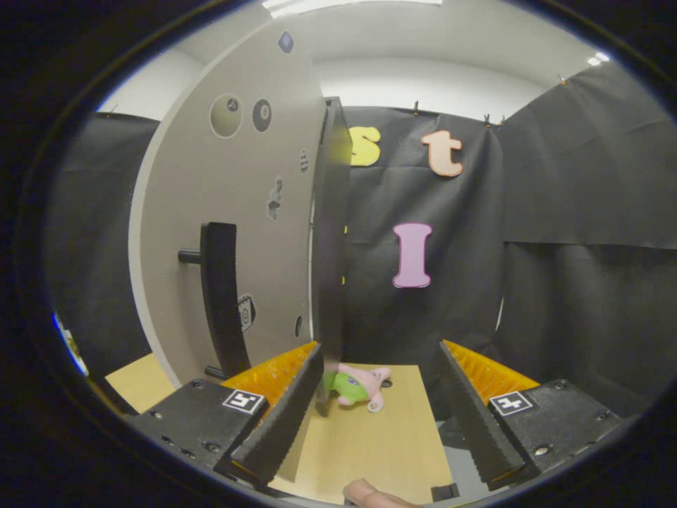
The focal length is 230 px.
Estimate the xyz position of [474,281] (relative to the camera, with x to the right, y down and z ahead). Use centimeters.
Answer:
(54.5, 12.5, 81.5)

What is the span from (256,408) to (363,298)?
0.873 meters

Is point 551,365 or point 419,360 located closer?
point 551,365

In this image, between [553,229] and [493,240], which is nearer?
[553,229]

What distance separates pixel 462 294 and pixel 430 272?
0.585ft

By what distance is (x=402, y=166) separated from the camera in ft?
2.794

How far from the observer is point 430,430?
39.0cm

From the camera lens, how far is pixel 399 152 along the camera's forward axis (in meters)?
0.852

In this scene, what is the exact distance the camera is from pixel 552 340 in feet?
1.581

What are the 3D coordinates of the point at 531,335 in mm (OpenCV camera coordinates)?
(710, 354, 590)

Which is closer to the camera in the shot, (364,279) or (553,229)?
(553,229)

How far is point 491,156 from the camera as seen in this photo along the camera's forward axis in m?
0.771

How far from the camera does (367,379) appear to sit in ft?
1.748

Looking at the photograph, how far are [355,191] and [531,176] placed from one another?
0.721 metres

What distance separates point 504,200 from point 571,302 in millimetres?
577

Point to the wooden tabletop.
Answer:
(379, 437)

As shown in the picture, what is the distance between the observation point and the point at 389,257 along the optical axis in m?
0.882

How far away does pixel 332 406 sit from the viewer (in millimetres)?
527
